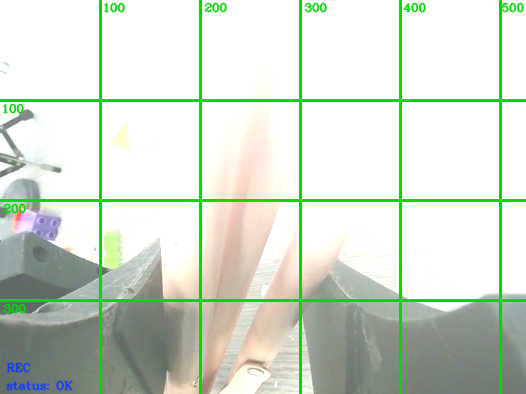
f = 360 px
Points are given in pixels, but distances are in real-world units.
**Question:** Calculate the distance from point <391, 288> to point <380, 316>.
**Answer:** 15.9 cm

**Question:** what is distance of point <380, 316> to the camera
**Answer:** 6.6 cm

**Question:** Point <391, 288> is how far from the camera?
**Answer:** 21.2 cm

